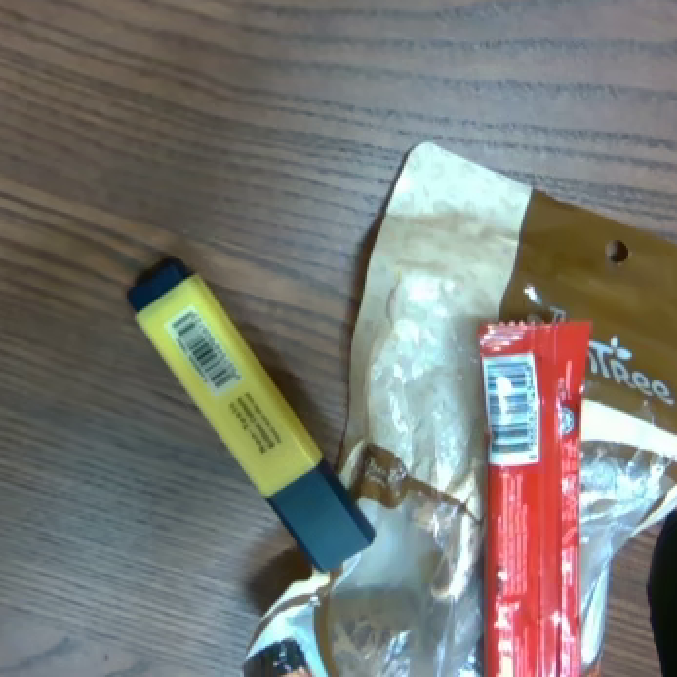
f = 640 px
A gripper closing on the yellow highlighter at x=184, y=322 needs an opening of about 2.5 cm.
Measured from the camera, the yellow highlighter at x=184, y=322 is 20.4 cm away.
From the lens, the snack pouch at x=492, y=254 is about 20.2 cm away.
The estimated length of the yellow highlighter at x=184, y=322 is 11.7 cm.
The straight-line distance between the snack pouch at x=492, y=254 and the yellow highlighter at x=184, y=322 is 10.1 cm.
